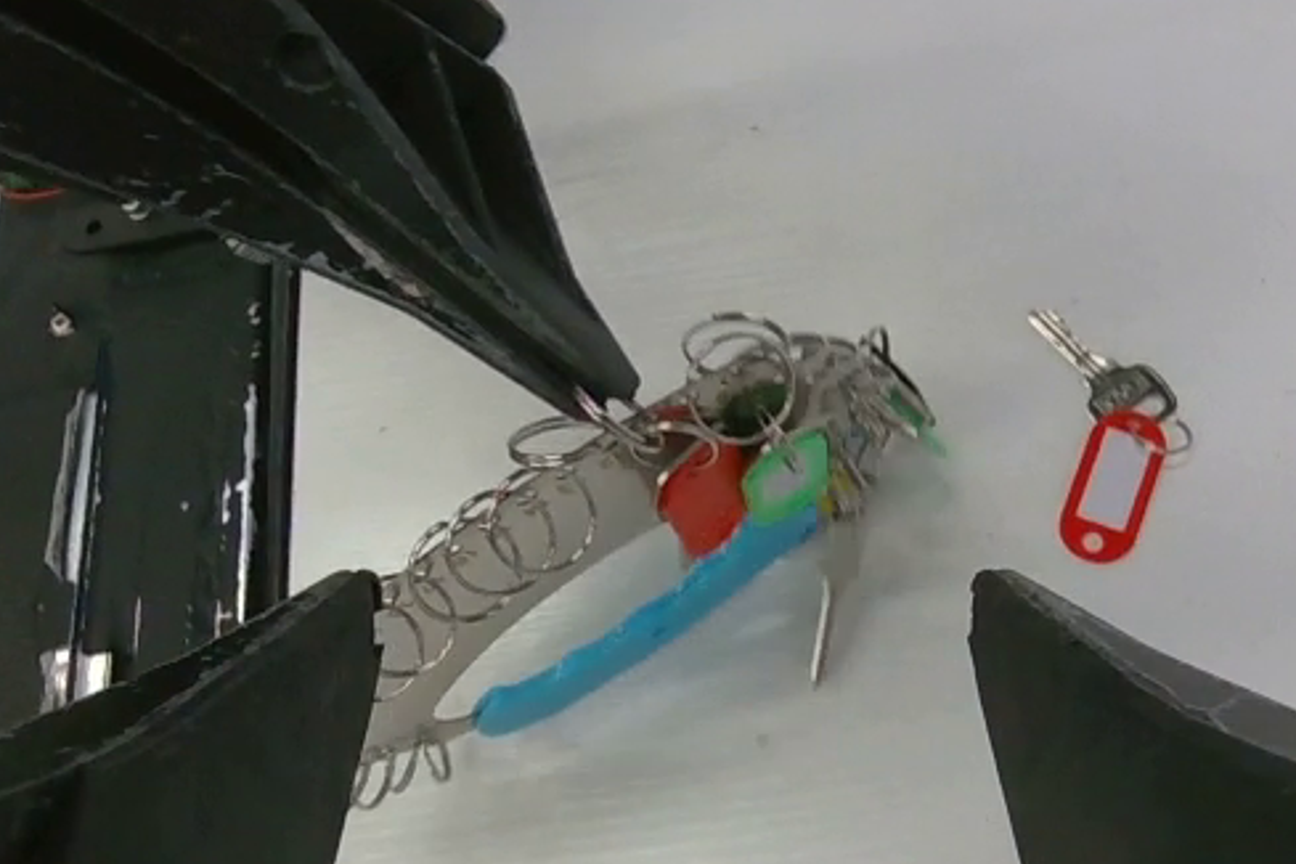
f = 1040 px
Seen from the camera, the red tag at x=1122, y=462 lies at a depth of 12 in.
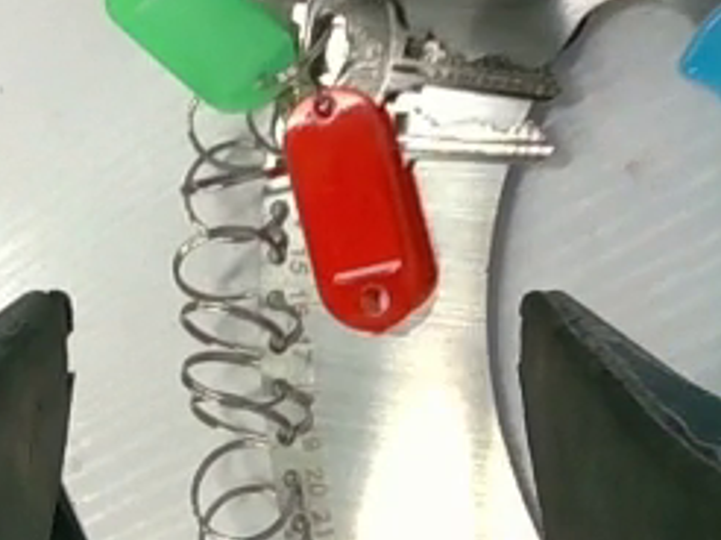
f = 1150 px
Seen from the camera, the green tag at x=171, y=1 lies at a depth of 9 in.
